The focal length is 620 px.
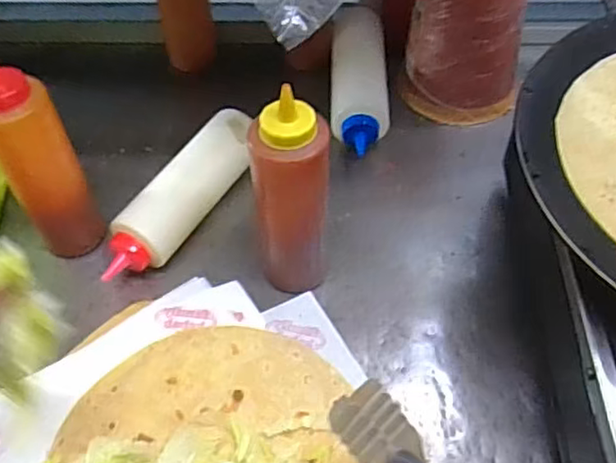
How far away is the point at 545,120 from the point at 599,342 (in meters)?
0.165

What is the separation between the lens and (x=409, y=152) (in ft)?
2.211

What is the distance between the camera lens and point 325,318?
54.6 centimetres

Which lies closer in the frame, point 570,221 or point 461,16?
point 570,221

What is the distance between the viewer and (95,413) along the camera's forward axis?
0.489 m

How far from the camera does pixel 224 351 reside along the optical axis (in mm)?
520

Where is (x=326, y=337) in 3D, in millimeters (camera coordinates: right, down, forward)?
(15, 91, 533)

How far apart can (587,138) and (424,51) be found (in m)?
0.255

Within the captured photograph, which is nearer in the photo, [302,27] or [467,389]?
[302,27]

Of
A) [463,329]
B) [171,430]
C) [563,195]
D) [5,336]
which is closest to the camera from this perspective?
[5,336]

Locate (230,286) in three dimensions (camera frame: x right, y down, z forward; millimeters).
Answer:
(-71, 50, 566)

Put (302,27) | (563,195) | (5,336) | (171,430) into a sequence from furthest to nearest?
(171,430)
(563,195)
(302,27)
(5,336)

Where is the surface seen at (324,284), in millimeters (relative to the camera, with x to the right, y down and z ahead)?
(15, 49, 570)

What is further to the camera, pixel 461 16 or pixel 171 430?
pixel 461 16

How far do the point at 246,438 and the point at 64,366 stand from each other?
0.166m

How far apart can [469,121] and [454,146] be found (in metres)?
0.041

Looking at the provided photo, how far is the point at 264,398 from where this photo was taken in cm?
49.5

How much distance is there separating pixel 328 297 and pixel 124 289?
0.188 m

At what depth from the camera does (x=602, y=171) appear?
0.437 metres

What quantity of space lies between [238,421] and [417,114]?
40.5cm

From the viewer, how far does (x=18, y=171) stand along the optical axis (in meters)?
0.501

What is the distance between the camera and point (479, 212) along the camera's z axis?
0.615 meters

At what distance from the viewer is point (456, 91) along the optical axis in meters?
0.673
